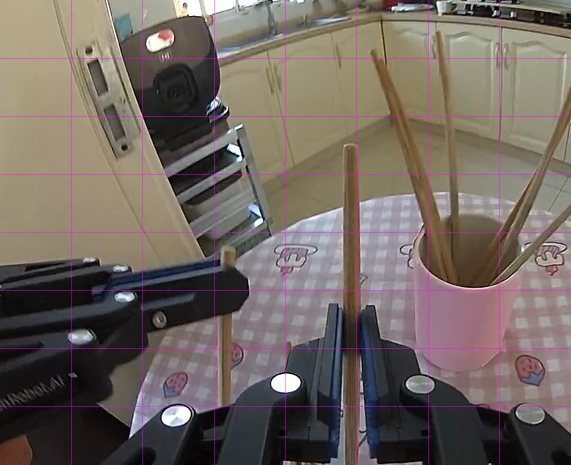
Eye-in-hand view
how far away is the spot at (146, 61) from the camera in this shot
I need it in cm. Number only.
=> 71.9
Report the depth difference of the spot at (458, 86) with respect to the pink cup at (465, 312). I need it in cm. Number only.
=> 148.9
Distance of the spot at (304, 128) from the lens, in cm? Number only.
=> 185.2
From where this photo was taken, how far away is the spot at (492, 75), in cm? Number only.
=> 147.7
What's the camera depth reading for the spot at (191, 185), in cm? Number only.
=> 93.8
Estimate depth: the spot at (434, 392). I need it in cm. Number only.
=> 7.2
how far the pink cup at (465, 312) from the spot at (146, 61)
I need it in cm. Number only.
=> 81.6
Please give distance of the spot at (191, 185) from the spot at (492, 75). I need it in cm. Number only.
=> 156.8
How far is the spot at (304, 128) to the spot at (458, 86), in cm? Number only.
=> 90.4
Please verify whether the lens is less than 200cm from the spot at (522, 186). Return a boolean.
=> True
